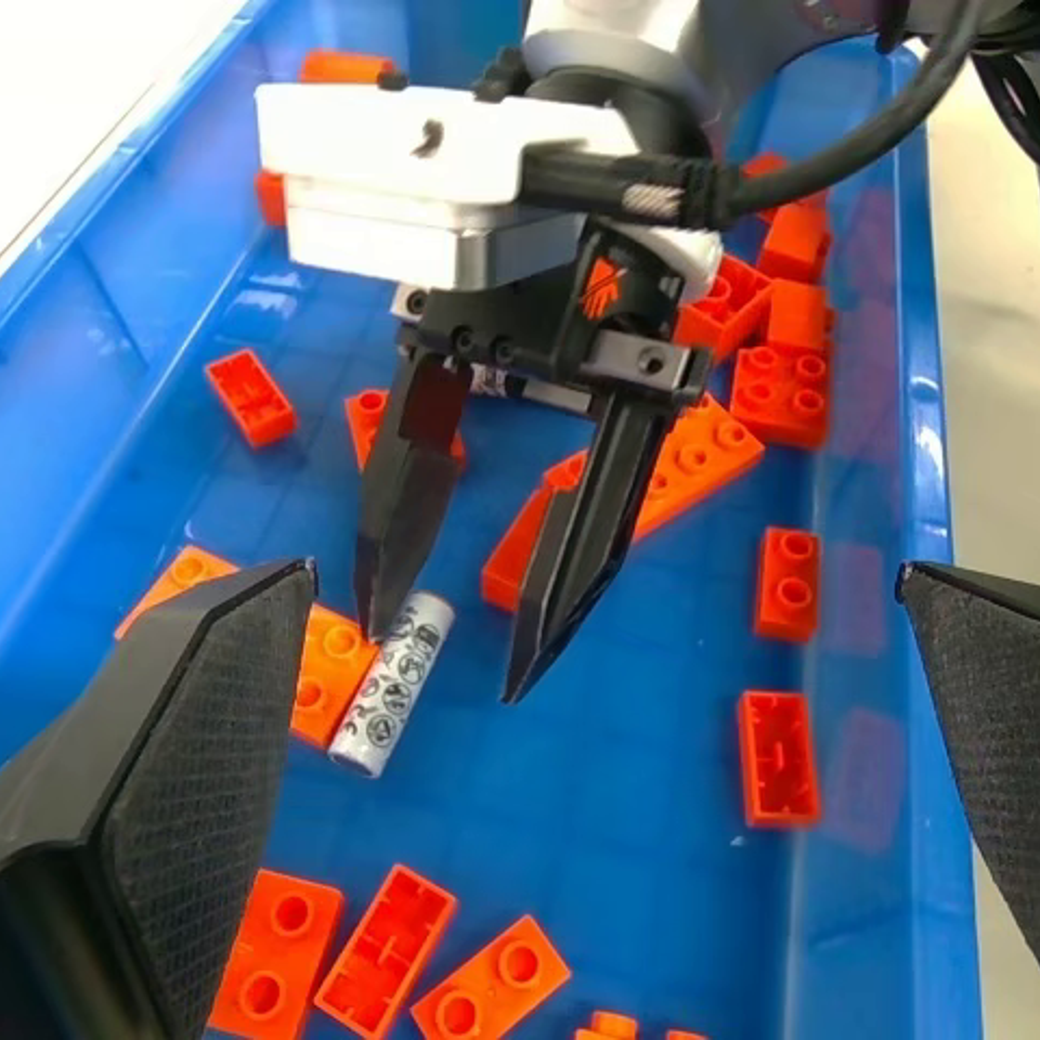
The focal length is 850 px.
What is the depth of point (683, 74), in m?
0.173
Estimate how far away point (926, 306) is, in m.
0.218
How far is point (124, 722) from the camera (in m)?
0.063
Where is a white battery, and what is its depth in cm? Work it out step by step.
Pixel: (369, 731)
Opposite edges: (352, 766), (437, 596)
Size in pixels = √((437 - 352)² + (766 - 596)²) = 190 px
Actual size ≈ 4.7 cm
Distance = focal length × actual size / size in pixels = 850 × 4.7 / 190 = 21.0 cm
